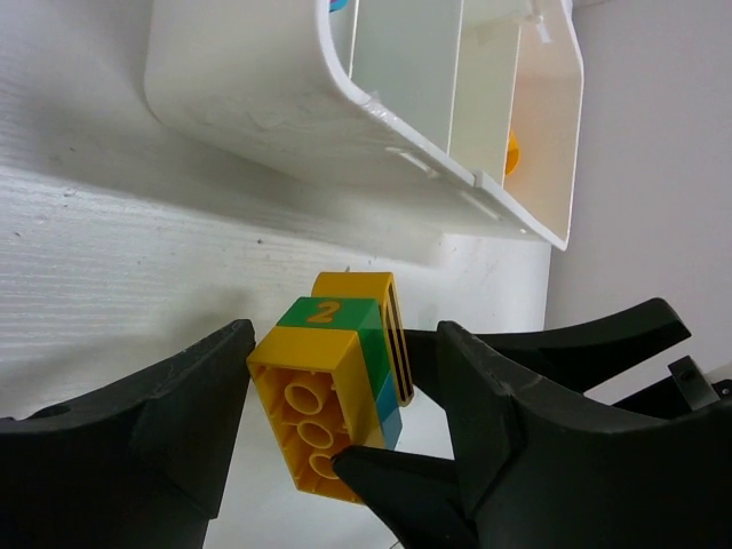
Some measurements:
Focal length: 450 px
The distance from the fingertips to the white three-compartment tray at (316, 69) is 3 in.
